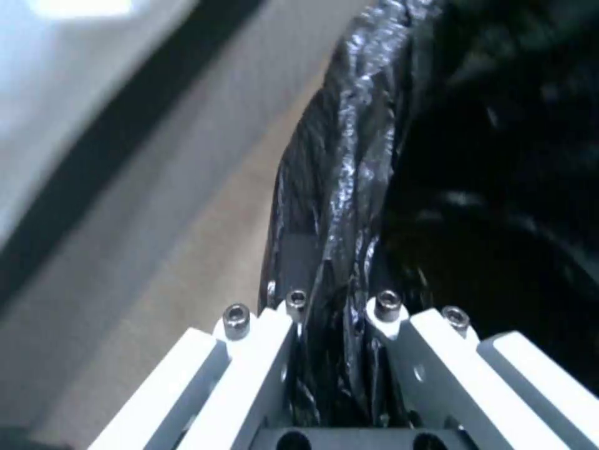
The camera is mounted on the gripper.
how far apart the spot at (x=123, y=207) and the spot at (x=140, y=227)
1) 29 mm 2) 45 mm 3) 69 mm
Answer:
2)
Which one is more distant from the lens: the spot at (x=140, y=227) or the spot at (x=149, y=90)?
1) the spot at (x=149, y=90) 2) the spot at (x=140, y=227)
Answer:
2)
what depth is the spot at (x=129, y=81) at
1) 146 mm 2) 292 mm 3) 581 mm
Answer:
2)
How far does the camera sit from the spot at (x=156, y=89)?
1) 324 mm 2) 189 mm
Answer:
1)
The spot at (x=102, y=256): more than 900 mm from the lens or not?
1) Yes 2) No
Answer:
2)
